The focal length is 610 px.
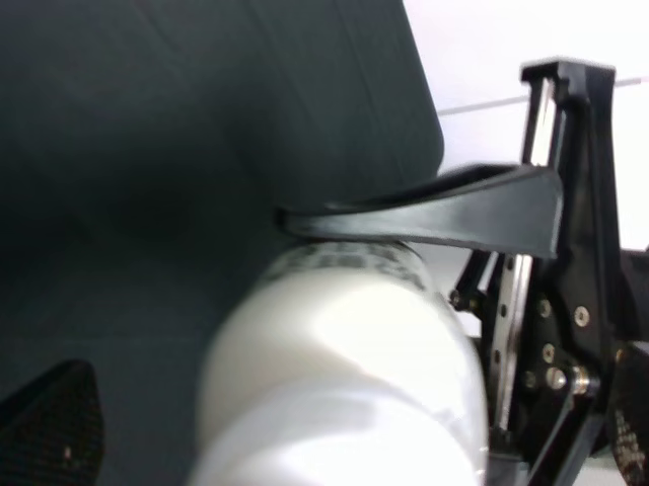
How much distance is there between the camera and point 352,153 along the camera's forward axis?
492mm

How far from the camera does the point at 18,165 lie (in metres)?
0.257

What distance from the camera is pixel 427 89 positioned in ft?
1.965

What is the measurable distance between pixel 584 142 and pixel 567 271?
0.111ft

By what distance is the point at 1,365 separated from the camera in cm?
26.1

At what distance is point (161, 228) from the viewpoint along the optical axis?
0.326 m

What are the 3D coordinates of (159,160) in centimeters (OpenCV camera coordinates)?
(-8.8, -4.5, 31.9)

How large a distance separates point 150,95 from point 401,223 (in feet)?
0.701

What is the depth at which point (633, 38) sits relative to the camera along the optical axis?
47.3 cm

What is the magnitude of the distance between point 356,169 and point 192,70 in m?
0.198

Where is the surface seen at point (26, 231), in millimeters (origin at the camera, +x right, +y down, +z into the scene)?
(-129, -7, 263)

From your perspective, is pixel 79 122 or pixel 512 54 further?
pixel 512 54

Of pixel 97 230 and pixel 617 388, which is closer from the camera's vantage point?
pixel 617 388

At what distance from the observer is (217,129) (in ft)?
1.153

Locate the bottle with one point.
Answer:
(345, 365)

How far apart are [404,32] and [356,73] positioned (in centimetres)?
9.4

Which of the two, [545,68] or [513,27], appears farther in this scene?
[513,27]

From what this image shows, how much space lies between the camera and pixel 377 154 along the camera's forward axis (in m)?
0.528
